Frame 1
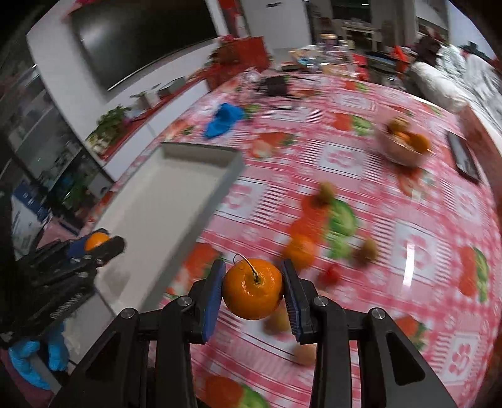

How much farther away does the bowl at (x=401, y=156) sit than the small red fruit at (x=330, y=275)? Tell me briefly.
Looks like 5.0 centimetres.

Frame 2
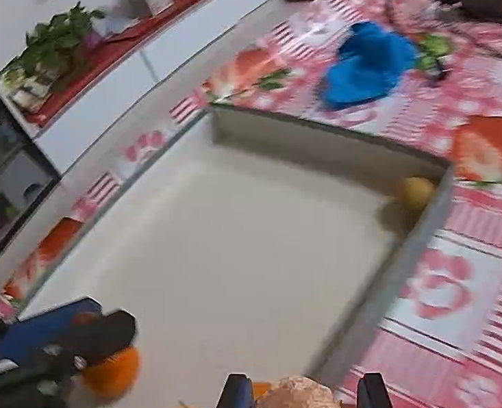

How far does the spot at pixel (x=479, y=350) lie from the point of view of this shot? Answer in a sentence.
I'd say 17.1 centimetres.

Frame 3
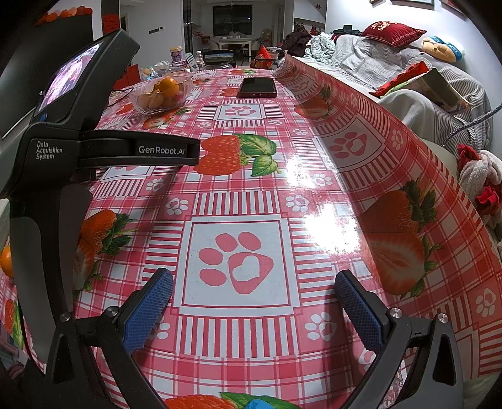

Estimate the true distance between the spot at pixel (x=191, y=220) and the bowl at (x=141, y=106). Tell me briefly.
roughly 27.1 centimetres

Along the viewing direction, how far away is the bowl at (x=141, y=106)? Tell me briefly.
Somewhere near 25.8 centimetres.

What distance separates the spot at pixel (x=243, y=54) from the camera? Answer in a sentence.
It's 365.8 centimetres away.

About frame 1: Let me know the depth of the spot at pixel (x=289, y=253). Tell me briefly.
Looks like 18.1 centimetres.

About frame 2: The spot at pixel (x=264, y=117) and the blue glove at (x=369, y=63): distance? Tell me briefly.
Roughly 12.3 centimetres in a straight line.

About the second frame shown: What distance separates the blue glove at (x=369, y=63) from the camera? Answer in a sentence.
It's roughly 35.6 centimetres from the lens.

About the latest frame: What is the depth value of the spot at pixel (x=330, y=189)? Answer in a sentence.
It's 16.0 centimetres away.

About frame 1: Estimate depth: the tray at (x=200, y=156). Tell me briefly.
About 33.0 centimetres.

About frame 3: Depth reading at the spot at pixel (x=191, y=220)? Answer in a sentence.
The spot at pixel (x=191, y=220) sits about 14.0 centimetres away.

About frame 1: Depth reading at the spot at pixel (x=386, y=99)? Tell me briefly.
Maybe 35.9 centimetres.

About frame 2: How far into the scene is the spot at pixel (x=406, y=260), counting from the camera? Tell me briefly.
Approximately 19.7 centimetres.

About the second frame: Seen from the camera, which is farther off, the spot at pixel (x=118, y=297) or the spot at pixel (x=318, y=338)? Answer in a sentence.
It would be the spot at pixel (x=118, y=297).

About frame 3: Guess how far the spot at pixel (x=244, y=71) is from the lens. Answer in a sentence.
I'd say 49.4 centimetres.

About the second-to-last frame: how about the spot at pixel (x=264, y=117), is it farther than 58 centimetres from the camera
No

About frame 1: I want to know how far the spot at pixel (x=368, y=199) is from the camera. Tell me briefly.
22.2 centimetres.

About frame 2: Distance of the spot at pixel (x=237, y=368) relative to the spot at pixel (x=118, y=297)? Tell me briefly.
Around 11.0 centimetres, point to point.

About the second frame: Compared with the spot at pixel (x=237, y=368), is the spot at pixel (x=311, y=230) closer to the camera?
No

